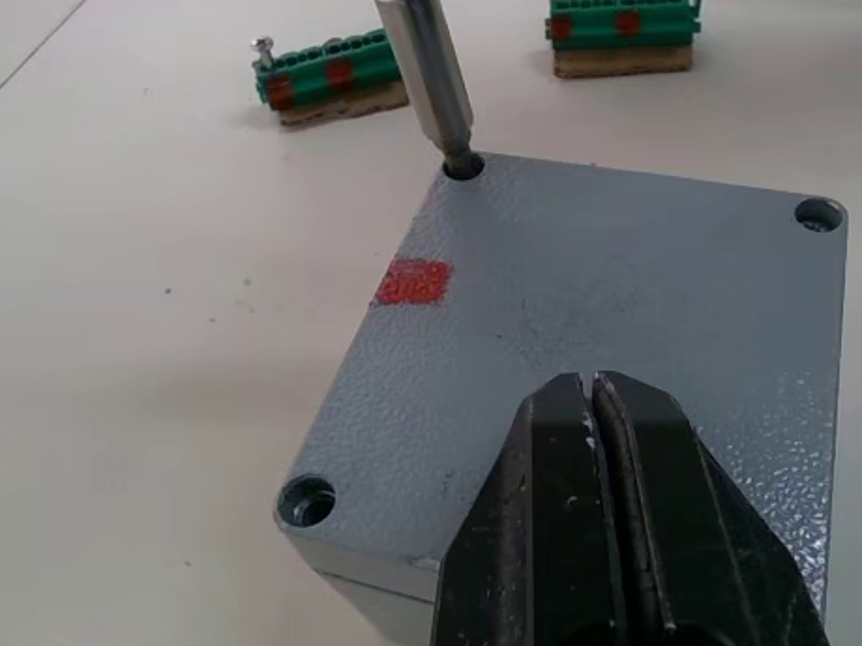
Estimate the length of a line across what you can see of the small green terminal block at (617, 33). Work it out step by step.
True span: about 4.6 cm
Edges: (550, 40), (699, 26)
Span in pixels = sqrt((699 - 550)^2 + (40 - 26)^2) = 150 px
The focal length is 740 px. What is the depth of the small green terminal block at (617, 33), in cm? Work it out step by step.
Depth = focal length * true span / span in pixels = 740 * 4.6 / 150 = 22.7 cm
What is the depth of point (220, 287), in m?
0.18
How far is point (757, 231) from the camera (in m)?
0.12
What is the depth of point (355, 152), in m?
0.21
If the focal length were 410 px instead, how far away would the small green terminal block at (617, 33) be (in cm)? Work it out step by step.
Depth = focal length * true span / span in pixels = 410 * 4.6 / 150 = 12.6 cm
